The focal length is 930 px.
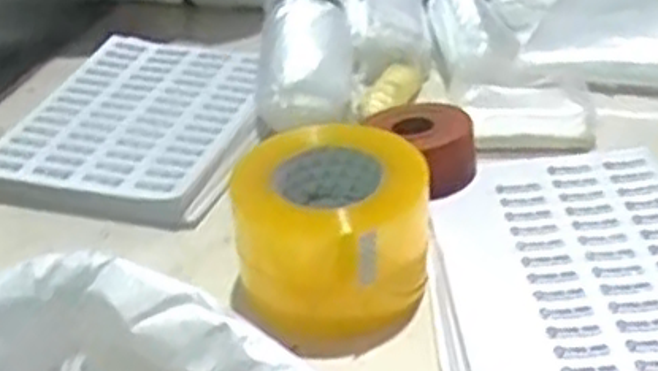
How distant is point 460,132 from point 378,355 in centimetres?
22.3

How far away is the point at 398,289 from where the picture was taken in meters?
0.663

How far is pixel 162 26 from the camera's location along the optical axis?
1.175 metres

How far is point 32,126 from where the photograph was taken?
0.896 m

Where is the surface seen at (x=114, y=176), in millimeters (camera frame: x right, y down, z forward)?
(-183, -7, 808)

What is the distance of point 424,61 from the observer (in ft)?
3.207

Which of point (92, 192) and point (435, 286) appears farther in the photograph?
point (92, 192)

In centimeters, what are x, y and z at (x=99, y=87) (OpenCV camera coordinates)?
(-23.0, -9.8, 94.6)

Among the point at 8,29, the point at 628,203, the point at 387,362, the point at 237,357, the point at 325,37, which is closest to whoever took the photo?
the point at 237,357

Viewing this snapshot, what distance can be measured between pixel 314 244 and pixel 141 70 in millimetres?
406

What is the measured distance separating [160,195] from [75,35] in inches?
19.35

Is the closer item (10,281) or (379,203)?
(10,281)

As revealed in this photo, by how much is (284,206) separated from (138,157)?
23.1 centimetres

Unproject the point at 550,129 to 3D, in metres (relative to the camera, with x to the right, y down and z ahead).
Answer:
(0.201, -0.051, 0.836)

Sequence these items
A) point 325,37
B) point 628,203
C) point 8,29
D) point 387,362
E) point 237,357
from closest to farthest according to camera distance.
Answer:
point 237,357 < point 387,362 < point 628,203 < point 325,37 < point 8,29

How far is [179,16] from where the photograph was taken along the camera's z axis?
116.7cm

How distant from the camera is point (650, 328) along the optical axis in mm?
618

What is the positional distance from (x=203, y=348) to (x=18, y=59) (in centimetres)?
91.3

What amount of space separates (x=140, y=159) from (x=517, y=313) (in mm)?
369

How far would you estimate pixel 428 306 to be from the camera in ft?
2.194

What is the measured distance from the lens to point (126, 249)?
77.5 cm

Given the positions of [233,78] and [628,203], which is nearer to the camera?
[628,203]

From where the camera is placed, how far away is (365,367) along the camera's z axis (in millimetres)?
639
